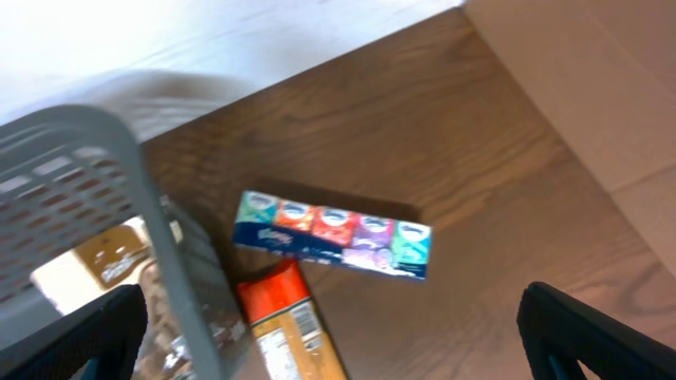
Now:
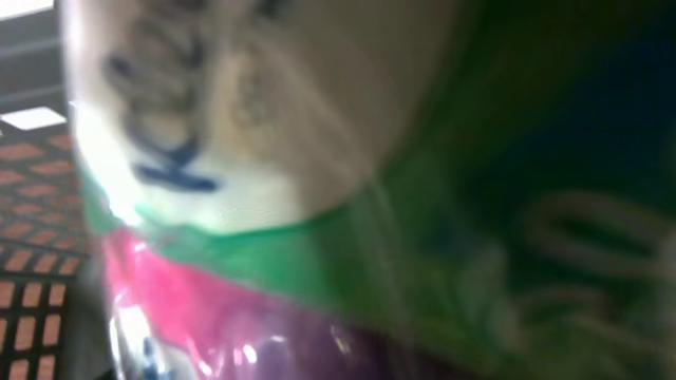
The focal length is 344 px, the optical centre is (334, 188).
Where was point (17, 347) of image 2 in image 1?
out of view
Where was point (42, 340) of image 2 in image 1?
out of view
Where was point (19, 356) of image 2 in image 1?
out of view
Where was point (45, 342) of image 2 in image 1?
out of view
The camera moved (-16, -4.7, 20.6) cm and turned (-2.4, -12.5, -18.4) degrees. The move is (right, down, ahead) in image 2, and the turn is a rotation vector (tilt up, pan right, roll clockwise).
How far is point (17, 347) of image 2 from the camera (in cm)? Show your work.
Same point in image 1: out of view, so can't triangulate
Estimated depth ≈ 29.2 cm
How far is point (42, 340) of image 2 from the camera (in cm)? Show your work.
Same point in image 1: out of view, so can't triangulate
Estimated depth ≈ 31.1 cm
